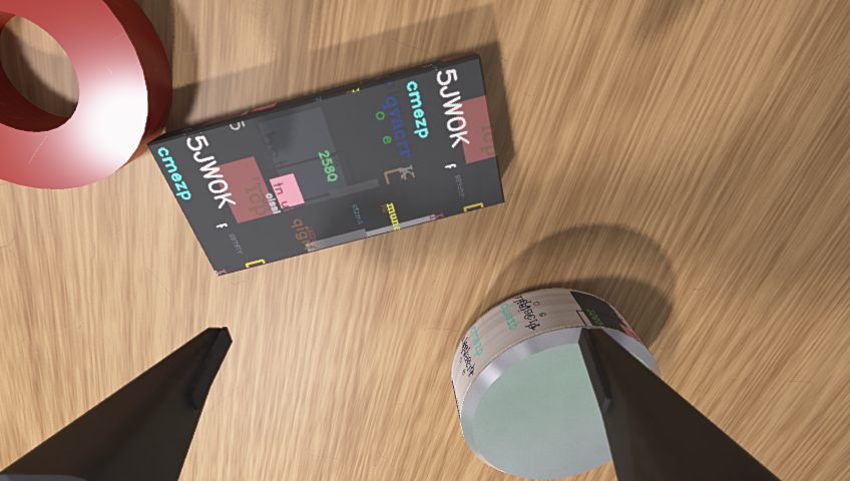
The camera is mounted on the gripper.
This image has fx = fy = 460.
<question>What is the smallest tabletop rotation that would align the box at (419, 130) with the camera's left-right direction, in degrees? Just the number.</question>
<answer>13</answer>
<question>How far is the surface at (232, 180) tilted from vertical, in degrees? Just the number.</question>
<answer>90</answer>
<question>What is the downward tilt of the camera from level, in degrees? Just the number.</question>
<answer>62</answer>
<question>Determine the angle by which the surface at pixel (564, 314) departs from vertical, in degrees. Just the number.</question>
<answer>0</answer>
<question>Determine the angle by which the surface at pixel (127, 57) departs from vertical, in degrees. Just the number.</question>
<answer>90</answer>
